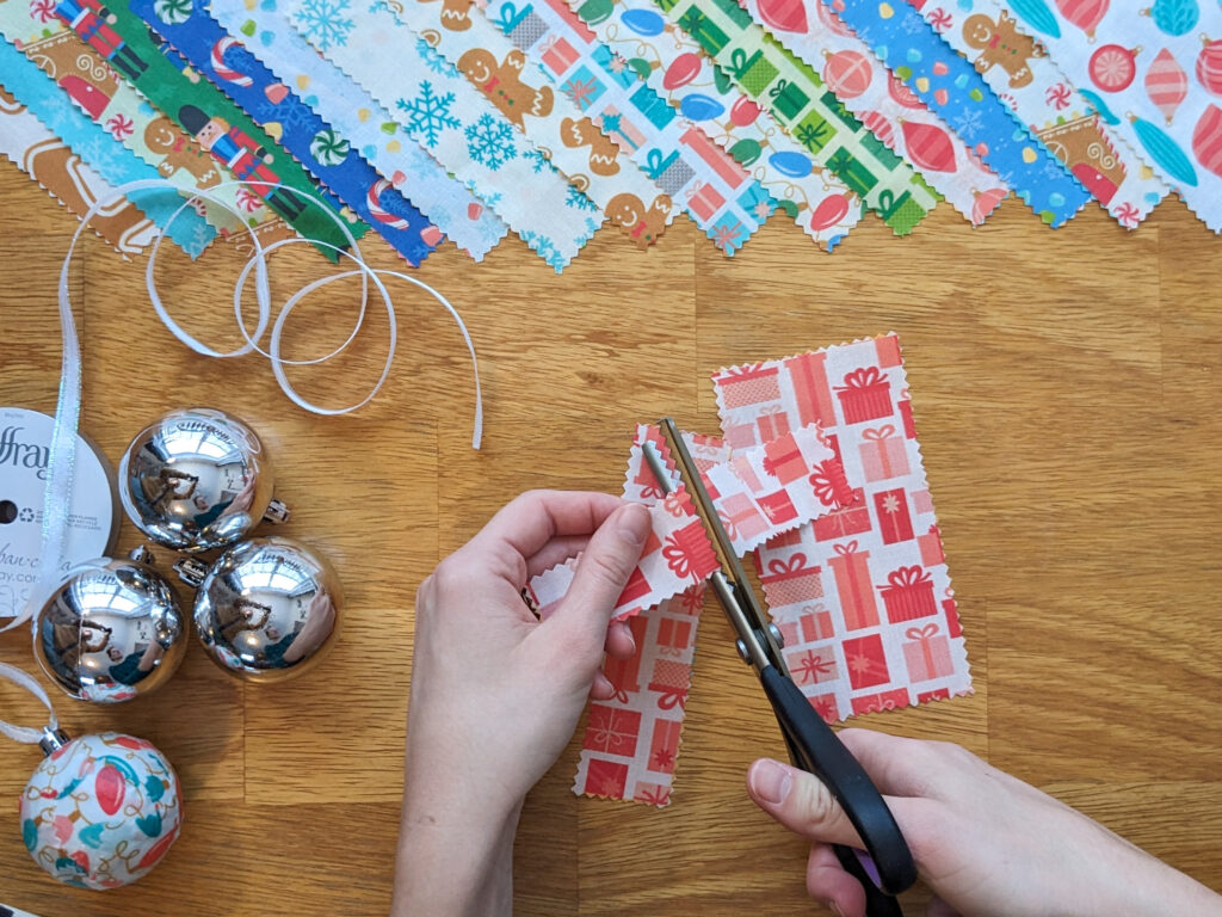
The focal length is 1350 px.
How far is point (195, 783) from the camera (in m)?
0.568
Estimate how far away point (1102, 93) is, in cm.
57.9
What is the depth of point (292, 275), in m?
0.572
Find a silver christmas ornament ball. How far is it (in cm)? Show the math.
Position in the image: (197, 480)
Endpoints: (118, 472), (271, 488)
Span in pixels = √((271 - 118)² + (488 - 472)²) = 154 px
Physical span ≈ 6.0 cm
Depth = focal length · physical span / span in pixels = 1350 · 6.0 / 154 = 52.6 cm
